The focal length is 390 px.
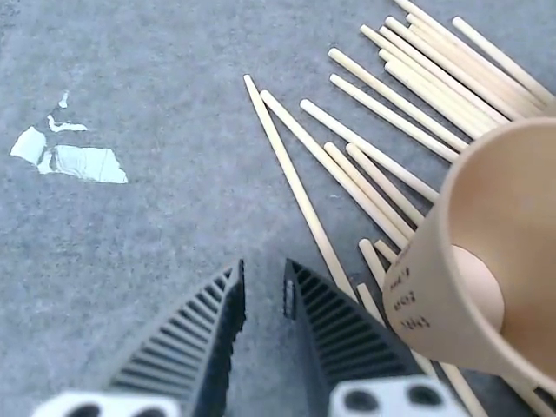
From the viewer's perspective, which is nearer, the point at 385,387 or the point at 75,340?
the point at 385,387

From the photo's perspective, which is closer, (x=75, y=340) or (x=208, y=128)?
(x=75, y=340)

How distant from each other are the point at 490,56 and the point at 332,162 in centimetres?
12.7

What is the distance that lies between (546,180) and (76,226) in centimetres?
20.0

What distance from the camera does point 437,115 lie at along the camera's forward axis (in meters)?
0.23

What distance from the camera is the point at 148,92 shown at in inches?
8.90

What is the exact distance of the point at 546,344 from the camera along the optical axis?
14.0 cm

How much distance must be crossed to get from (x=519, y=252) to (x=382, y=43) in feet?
0.49

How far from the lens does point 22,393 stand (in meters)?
0.17

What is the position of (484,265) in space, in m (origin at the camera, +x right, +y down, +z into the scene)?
(0.098, 0.027, 0.187)

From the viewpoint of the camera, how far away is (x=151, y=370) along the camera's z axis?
0.277ft

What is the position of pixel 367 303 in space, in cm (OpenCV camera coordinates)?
(4.2, 4.4, 18.2)

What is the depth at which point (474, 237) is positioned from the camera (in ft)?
0.58

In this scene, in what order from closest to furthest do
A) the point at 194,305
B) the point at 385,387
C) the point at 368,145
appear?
the point at 385,387, the point at 194,305, the point at 368,145

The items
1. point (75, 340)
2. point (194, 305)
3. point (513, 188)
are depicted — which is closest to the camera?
point (194, 305)

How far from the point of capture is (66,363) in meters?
0.17

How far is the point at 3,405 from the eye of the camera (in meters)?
0.16

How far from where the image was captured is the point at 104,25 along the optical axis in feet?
0.80

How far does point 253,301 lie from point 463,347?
9.9 cm

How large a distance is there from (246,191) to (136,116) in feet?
0.25

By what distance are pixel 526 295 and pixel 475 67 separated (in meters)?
0.14

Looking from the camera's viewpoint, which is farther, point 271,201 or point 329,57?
point 329,57

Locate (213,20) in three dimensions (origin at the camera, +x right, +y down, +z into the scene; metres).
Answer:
(-0.040, -0.119, 0.248)
